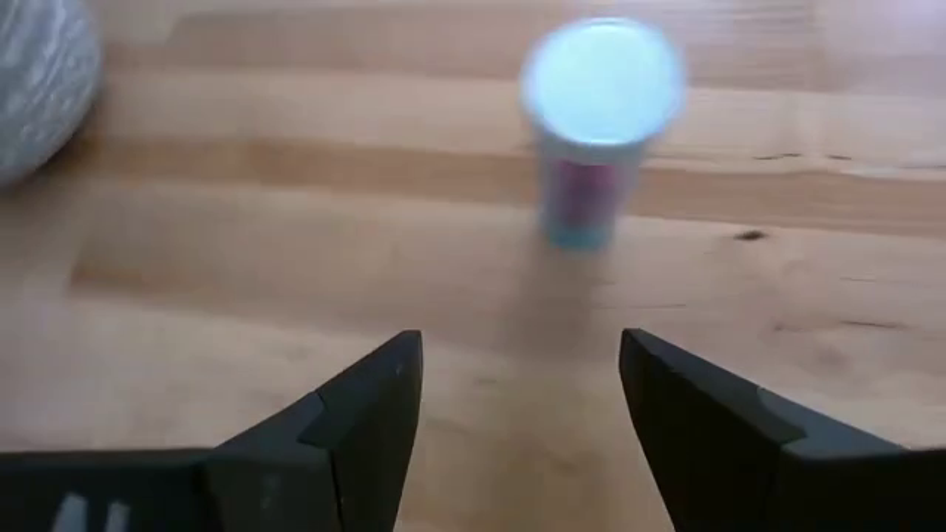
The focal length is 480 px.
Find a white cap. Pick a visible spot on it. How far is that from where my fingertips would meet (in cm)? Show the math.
Where the fingertips would meet: at (528, 346), depth ~ 10.9 cm
White cap: at (602, 71), depth ~ 8.2 cm
Ahead = object depth - fingertip depth = 8.2 - 10.9 = -2.7 cm
Right of the fingertips ~ 1.0 cm
Down from the fingertips ~ -5.2 cm
Straight-line distance = sqrt(ahead**2 + right**2 + down**2) = sqrt((-2.7)**2 + 1.0**2 + (-5.2)**2) = 5.9 cm
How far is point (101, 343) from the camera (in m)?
0.146
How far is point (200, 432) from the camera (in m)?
0.136
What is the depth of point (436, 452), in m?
0.128
